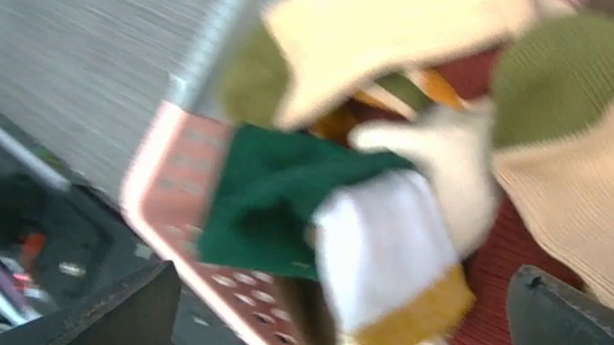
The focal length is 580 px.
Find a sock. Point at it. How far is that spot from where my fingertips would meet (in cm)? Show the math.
Where the fingertips would meet: pixel (337, 276), depth ~ 14.9 cm
Sock: pixel (396, 293), depth ~ 19.8 cm
Ahead = object depth - fingertip depth = 19.8 - 14.9 = 4.9 cm
Right of the fingertips ~ 1.9 cm
Down from the fingertips ~ 1.2 cm
Distance = sqrt(ahead**2 + right**2 + down**2) = sqrt(4.9**2 + 1.9**2 + 1.2**2) = 5.4 cm
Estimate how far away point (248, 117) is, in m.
0.273
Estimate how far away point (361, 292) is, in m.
0.190
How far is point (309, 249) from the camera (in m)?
0.205
